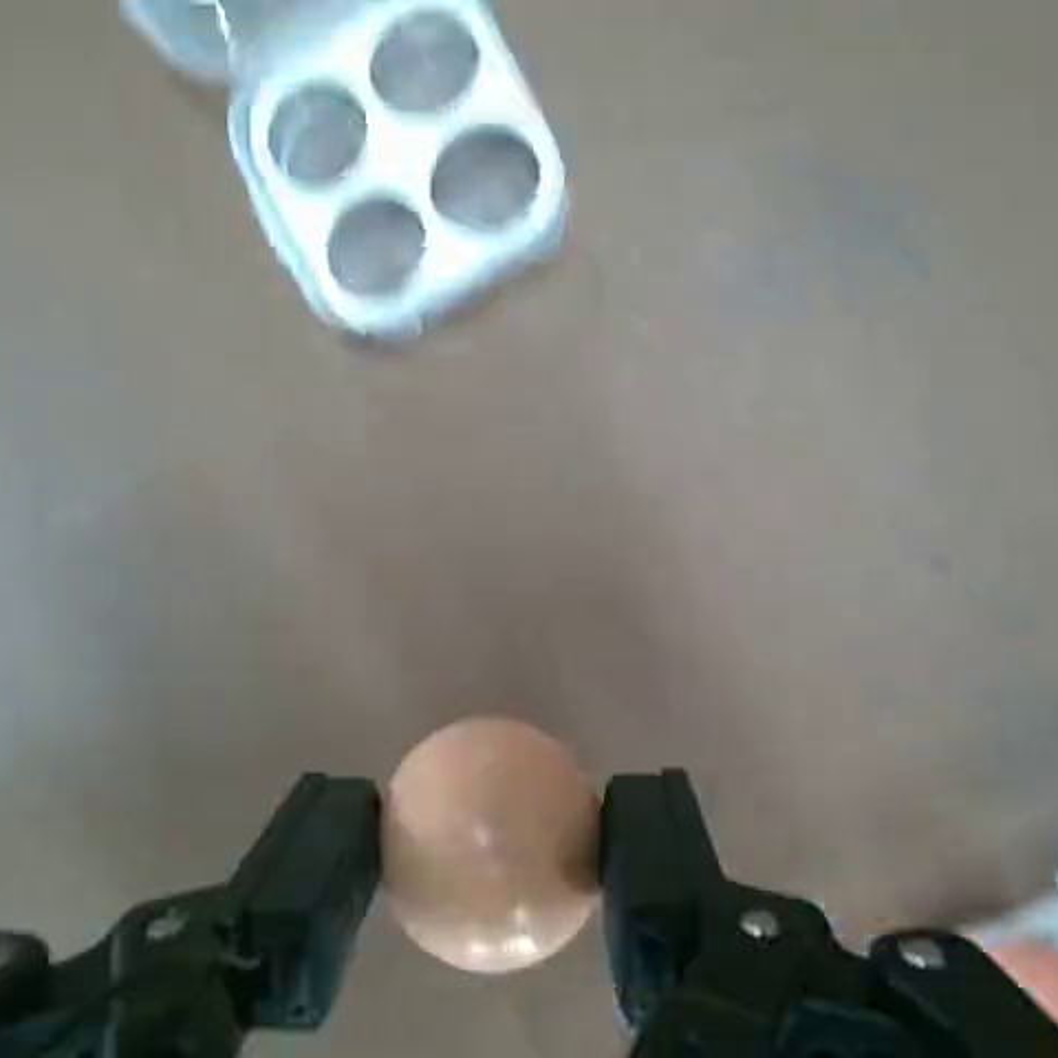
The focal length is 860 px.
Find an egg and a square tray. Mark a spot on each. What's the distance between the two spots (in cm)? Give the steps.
Egg: at (488, 843), depth ~ 12.5 cm
Square tray: at (393, 173), depth ~ 30.3 cm
Gap across the image ~ 18.1 cm
Depth gap = 30.3 - 12.5 = 17.8 cm
Distance = sqrt(gap across the image**2 + depth gap**2) = sqrt(18.1**2 + 17.8**2) = 25.4 cm
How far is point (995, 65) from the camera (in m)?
0.299
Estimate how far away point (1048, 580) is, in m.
0.314
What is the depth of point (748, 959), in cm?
9.2
